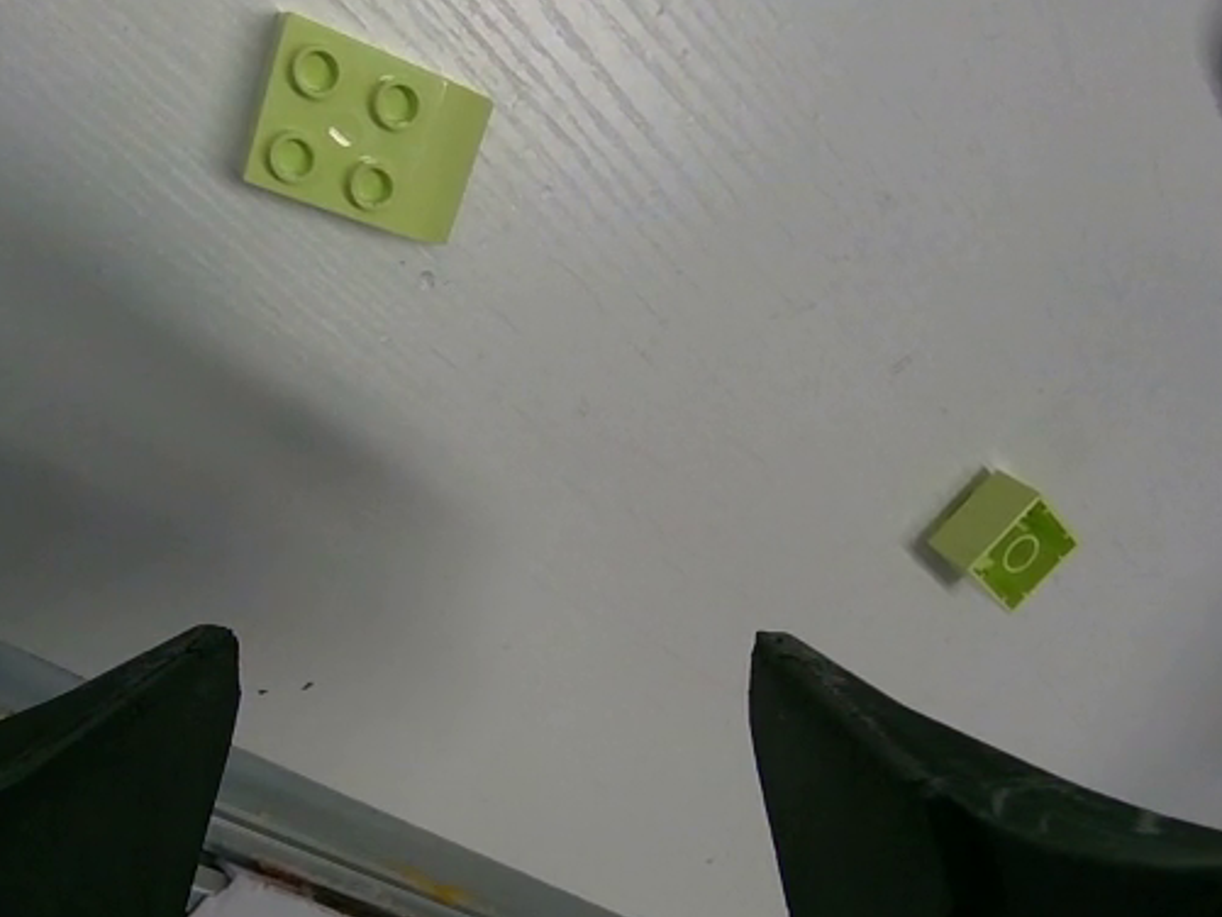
Operator: After the wrist spins the camera 180 degrees about its viewing axis, where does the flat lime plate at <369, 125> appear, right or left? Return JSON.
Robot: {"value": "right"}
Operator: Which side of the flat lime plate at <369, 125> do I nudge, left or right, so it ends up closer to the middle of the image? Return JSON.
Robot: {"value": "left"}
